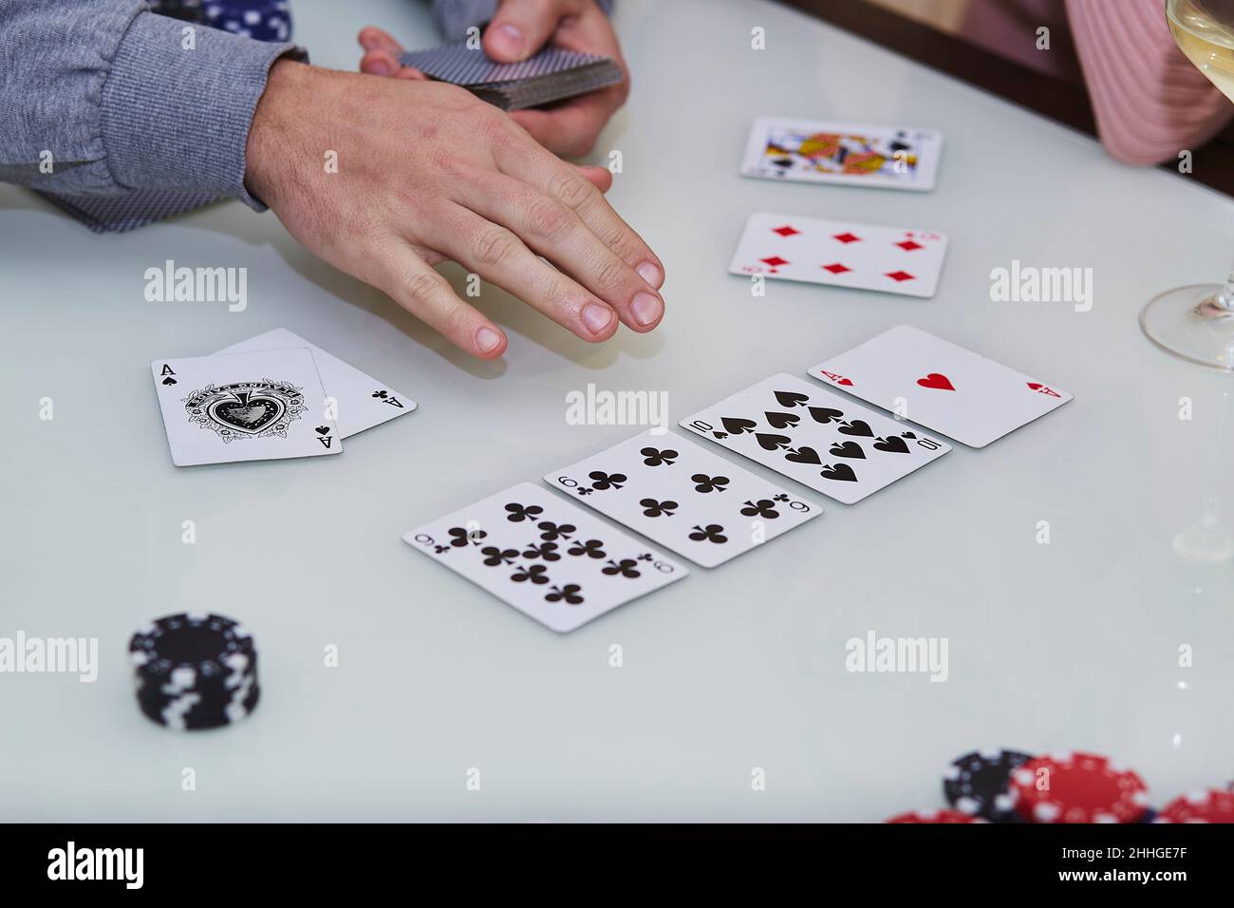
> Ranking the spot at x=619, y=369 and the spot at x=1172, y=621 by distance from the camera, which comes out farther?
the spot at x=619, y=369
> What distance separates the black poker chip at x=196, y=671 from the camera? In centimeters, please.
about 68.1 cm
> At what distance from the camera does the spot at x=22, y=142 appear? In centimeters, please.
about 92.3 cm
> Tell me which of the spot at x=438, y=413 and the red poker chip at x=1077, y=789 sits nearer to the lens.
the red poker chip at x=1077, y=789
